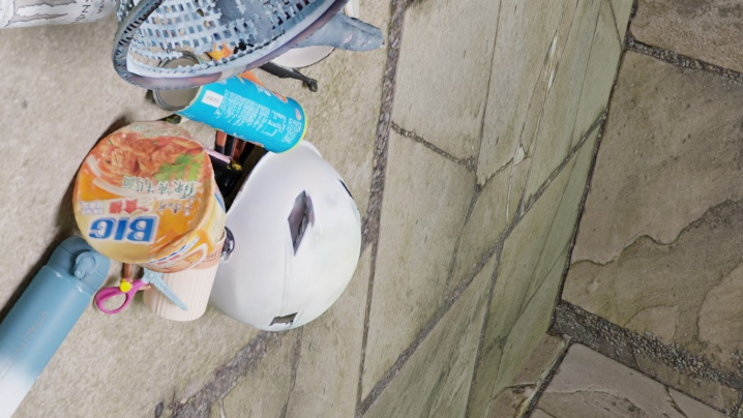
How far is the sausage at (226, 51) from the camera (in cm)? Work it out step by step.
Opposite edges: (208, 52), (262, 85)
Actual size ~ 7.6 cm
Size in pixels = sqrt((262 - 208)**2 + (85 - 52)**2) = 63 px
Focal length ~ 950 px
Distance from the camera = focal length * actual size / size in pixels = 950 * 7.6 / 63 = 114.6 cm
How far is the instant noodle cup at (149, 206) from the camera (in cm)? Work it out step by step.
Opposite edges: (72, 202), (223, 203)
Actual size ~ 15.9 cm
Size in pixels = sqrt((223 - 72)**2 + (203 - 202)**2) = 151 px
Distance from the camera = focal length * actual size / size in pixels = 950 * 15.9 / 151 = 100.0 cm
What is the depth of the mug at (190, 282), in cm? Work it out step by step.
Opposite edges: (141, 289), (231, 247)
Actual size ~ 11.8 cm
Size in pixels = sqrt((231 - 141)**2 + (289 - 247)**2) = 99 px
Distance from the camera = focal length * actual size / size in pixels = 950 * 11.8 / 99 = 113.2 cm
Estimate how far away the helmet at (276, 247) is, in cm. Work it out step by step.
Opposite edges: (302, 140), (301, 326)
Actual size ~ 24.0 cm
Size in pixels = sqrt((302 - 301)**2 + (326 - 140)**2) = 186 px
Distance from the camera = focal length * actual size / size in pixels = 950 * 24.0 / 186 = 122.6 cm
